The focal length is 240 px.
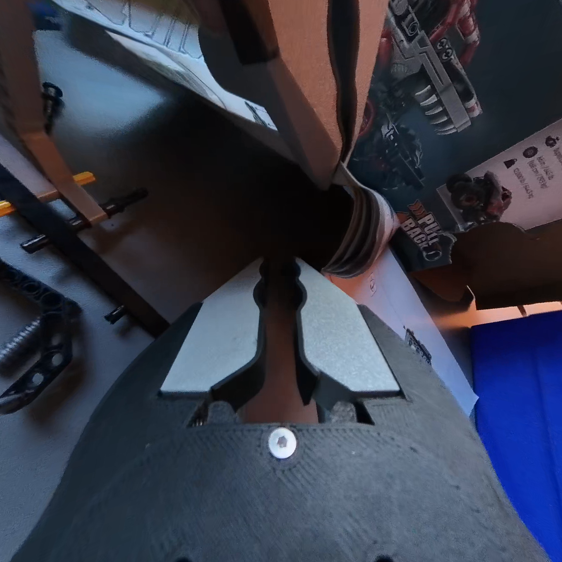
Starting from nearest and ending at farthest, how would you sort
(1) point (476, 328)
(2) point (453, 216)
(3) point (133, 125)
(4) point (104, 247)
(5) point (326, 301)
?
(5) point (326, 301) → (4) point (104, 247) → (3) point (133, 125) → (2) point (453, 216) → (1) point (476, 328)

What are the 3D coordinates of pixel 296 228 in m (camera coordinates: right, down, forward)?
(0.012, -0.041, 0.183)

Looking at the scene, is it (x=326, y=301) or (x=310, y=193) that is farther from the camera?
(x=310, y=193)

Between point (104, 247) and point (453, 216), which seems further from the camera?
point (453, 216)

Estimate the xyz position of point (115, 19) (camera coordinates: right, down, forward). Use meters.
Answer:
(-0.100, -0.159, 0.143)

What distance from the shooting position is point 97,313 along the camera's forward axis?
0.112 metres

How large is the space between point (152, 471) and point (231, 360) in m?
0.031

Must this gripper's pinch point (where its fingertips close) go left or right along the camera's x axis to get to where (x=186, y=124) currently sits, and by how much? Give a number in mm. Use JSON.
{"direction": "left", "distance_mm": 64}

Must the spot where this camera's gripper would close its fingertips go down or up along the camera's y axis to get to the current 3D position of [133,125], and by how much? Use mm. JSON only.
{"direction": "up", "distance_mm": 81}

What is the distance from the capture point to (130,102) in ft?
0.478

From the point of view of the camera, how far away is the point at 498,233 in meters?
0.215

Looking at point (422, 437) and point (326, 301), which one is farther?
point (326, 301)

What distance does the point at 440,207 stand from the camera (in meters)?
0.185

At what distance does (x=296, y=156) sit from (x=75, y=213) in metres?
0.102

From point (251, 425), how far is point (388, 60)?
22.6cm

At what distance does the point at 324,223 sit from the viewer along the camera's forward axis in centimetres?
19.7

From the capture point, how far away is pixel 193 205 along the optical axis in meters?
0.148

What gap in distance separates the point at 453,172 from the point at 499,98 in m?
0.043

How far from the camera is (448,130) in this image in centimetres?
15.9

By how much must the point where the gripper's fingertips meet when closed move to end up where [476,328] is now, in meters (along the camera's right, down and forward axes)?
(0.214, 0.066, 0.105)

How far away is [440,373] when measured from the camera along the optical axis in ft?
0.709

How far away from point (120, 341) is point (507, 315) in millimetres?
430

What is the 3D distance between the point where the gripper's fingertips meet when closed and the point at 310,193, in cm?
7.9

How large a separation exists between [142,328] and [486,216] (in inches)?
9.18

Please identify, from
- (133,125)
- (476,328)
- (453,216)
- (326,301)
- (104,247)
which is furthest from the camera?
(476,328)

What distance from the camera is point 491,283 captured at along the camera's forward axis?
0.844 feet

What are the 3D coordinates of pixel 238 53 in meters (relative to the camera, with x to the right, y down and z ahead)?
(-0.012, -0.065, 0.067)
